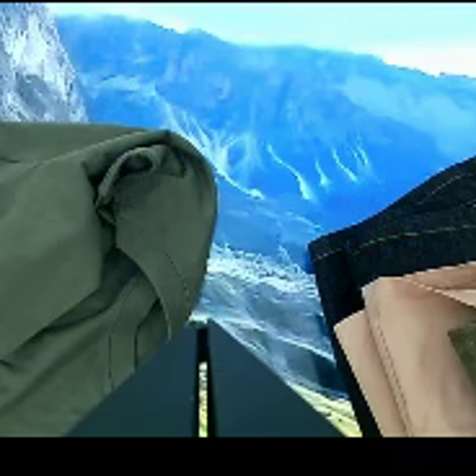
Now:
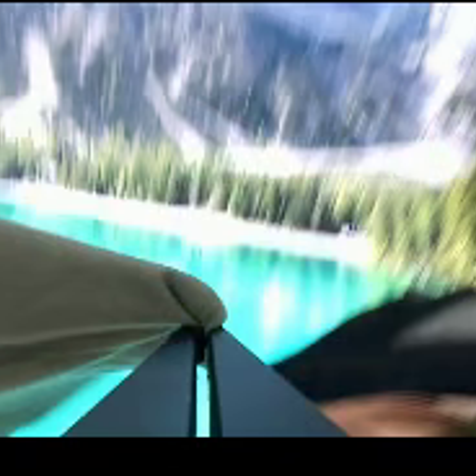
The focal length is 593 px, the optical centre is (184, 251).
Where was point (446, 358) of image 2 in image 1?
out of view
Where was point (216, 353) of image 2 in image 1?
on the gripper
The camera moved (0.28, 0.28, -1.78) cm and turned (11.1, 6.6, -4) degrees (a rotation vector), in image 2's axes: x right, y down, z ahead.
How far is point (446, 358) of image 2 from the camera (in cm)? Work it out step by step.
In image 1: out of view, so can't triangulate
Estimated depth ≈ 48.4 cm
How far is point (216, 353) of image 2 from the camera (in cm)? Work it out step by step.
In image 1: it moves with the camera, so can't triangulate
Estimated depth ≈ 13.9 cm
